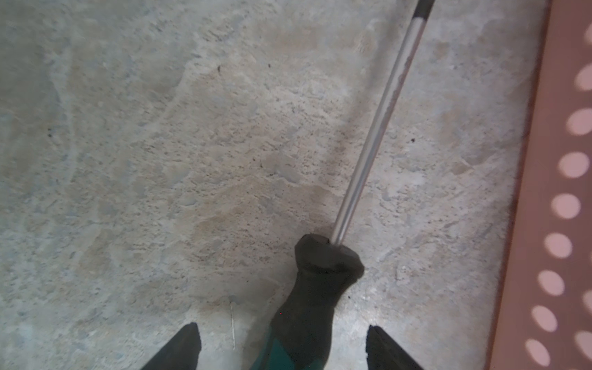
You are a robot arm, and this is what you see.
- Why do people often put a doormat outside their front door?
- It lets people wipe dirt and water off their shoes before going inside.
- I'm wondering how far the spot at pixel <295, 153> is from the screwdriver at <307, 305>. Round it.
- ~6 centimetres
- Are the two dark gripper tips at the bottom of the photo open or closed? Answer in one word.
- Open
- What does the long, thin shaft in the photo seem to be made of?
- It seems to be made of metal.
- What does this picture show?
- A screwdriver with a black and teal handle lies on a mottled grey surface between two dark gripper tips, with a pinkish-brown item covered in pale round spots along the right edge.
